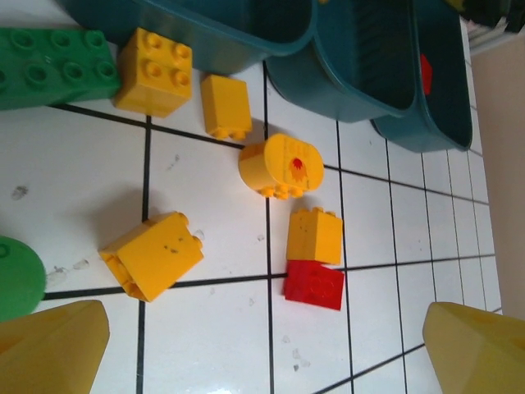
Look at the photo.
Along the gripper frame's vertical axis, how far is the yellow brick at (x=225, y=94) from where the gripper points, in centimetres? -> up: 3.6 cm
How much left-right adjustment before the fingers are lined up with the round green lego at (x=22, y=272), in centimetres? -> left: 9.7 cm
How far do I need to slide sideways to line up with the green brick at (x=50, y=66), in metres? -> left: 0.105 m
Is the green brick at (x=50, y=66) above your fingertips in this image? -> yes
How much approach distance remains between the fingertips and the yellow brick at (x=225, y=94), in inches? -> approximately 6.7 in
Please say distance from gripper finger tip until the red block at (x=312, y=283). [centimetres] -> approximately 16.6 cm
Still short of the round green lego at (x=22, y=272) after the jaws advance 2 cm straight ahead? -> yes
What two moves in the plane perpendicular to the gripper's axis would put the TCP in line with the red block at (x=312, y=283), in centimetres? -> right: 3.8 cm / down: 9.9 cm
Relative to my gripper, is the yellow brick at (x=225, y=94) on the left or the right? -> left
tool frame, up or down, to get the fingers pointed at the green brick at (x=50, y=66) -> up
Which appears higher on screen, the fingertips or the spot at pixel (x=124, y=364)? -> the fingertips
